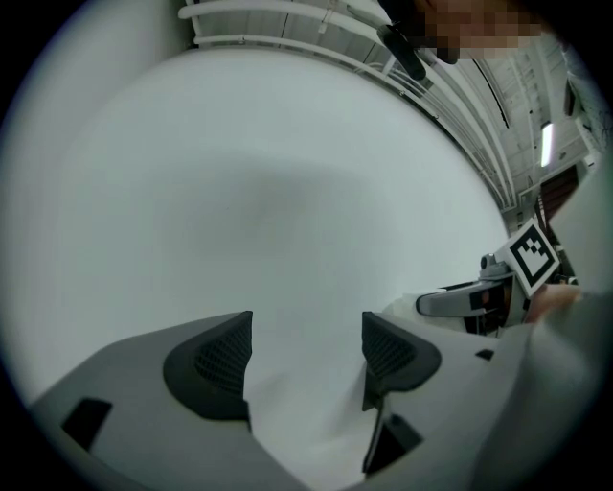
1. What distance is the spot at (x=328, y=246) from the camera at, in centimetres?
16.6
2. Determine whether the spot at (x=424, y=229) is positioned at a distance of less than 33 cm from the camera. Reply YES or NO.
YES
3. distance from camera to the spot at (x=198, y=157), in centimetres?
14.5
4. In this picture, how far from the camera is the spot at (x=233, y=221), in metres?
0.142
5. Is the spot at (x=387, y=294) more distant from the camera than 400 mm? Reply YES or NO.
NO
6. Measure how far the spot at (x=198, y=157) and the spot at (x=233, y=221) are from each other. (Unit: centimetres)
10.9
